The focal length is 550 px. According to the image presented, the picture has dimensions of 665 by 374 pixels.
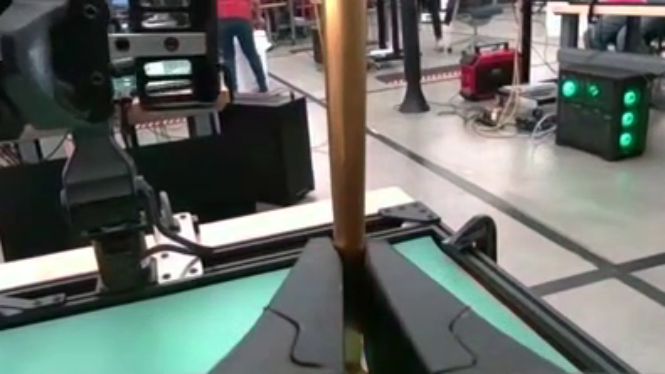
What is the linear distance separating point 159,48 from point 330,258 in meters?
0.160

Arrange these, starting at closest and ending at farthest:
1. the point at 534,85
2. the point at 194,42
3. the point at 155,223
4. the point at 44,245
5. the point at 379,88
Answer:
the point at 194,42 < the point at 155,223 < the point at 44,245 < the point at 534,85 < the point at 379,88

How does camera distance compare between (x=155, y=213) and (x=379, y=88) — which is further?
(x=379, y=88)

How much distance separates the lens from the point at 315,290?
81 mm

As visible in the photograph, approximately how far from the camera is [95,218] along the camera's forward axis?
55.2 cm

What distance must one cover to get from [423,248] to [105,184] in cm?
36.3

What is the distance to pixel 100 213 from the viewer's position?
21.71 inches

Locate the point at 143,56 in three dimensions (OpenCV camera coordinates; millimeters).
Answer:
(-77, -53, 217)

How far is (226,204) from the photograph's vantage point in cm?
256.9

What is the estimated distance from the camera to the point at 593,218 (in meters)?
2.656

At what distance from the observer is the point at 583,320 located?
1933mm

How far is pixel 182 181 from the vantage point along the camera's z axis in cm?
230.2

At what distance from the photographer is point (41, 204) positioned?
1.680 m

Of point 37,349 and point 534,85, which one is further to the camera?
point 534,85

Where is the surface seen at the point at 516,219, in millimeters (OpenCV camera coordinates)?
(873, 155, 2692)

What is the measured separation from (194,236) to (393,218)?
0.852 ft

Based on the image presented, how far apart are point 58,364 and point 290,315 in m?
0.518
